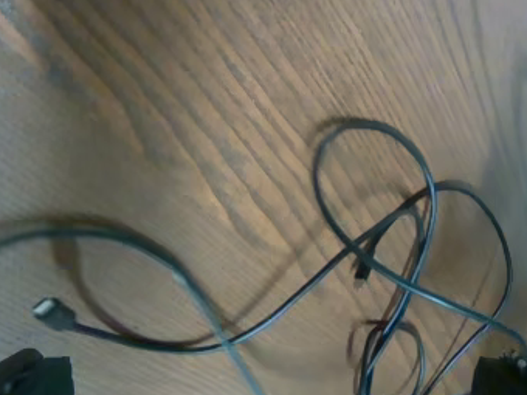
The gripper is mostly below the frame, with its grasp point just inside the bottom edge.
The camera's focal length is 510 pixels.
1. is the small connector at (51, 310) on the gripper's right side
no
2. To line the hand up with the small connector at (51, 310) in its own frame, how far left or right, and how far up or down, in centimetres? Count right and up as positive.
(-11.5, -9.3)
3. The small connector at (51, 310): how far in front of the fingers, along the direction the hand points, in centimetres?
13.8
